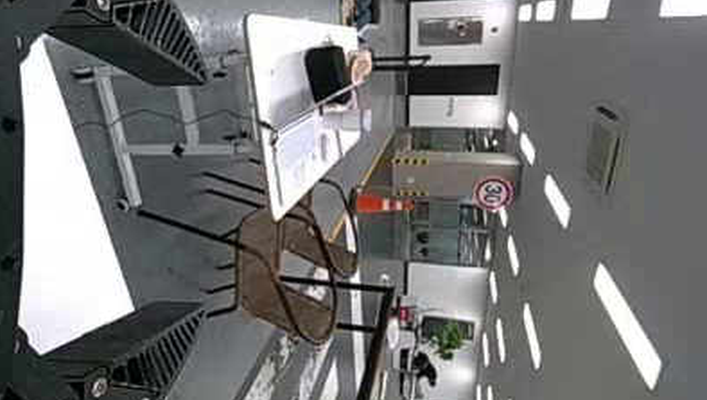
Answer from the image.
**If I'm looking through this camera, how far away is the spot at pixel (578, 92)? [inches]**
185.1in

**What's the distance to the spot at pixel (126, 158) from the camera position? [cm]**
138.7cm

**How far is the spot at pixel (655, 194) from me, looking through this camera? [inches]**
115.0in

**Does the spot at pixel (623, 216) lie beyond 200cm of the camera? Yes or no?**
yes

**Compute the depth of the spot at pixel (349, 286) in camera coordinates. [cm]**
235.4cm

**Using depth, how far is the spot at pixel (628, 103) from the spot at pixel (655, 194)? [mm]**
969mm

